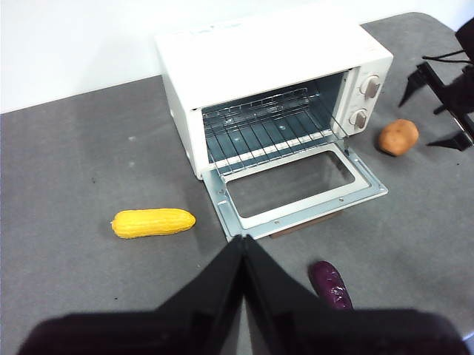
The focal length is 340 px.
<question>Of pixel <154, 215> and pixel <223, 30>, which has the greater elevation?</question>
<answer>pixel <223, 30></answer>
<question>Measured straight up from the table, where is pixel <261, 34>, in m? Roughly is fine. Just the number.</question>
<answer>0.21</answer>
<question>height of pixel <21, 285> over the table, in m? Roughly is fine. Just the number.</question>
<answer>0.00</answer>
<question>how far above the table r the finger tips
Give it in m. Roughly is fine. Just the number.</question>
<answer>0.41</answer>
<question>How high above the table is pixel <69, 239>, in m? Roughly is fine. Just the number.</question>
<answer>0.00</answer>
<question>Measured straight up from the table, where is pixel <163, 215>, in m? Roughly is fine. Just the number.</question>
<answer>0.04</answer>
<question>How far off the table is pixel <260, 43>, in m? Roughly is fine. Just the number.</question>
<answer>0.21</answer>
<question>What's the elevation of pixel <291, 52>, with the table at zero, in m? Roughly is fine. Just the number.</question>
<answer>0.21</answer>
